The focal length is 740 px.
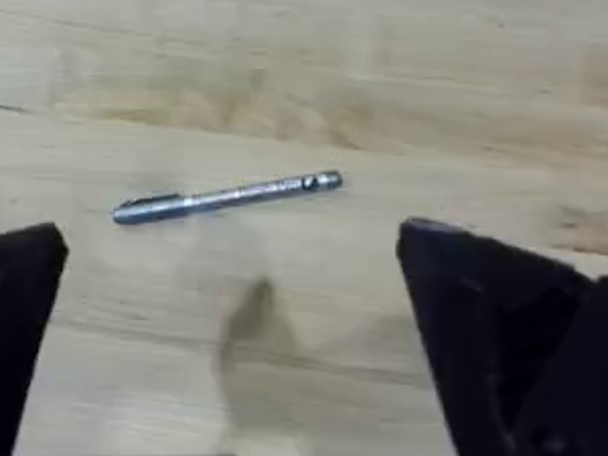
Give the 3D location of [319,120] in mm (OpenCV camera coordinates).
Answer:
(9, -68, 468)

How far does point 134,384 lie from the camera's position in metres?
0.443

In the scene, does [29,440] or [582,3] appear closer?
[29,440]

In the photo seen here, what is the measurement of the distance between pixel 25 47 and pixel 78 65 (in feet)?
0.132

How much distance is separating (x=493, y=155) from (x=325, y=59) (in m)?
0.119

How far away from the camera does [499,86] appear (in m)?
0.471

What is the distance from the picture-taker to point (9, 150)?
46.7cm

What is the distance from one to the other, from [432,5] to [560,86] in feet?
0.306

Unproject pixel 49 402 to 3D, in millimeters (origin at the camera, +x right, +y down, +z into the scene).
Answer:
(-154, 106, 441)

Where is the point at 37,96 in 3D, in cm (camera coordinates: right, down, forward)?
(-17.6, -8.7, 47.2)

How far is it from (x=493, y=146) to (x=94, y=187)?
249mm

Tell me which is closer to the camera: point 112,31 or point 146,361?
point 146,361

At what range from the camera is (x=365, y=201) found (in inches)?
18.07

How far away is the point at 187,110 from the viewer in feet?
1.541

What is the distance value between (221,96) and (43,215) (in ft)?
0.451

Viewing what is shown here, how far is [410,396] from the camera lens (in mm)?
441

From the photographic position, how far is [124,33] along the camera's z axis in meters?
0.479

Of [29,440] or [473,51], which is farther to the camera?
[473,51]

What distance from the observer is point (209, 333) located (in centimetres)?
44.7

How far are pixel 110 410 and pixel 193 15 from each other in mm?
257

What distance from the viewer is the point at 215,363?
0.444 meters
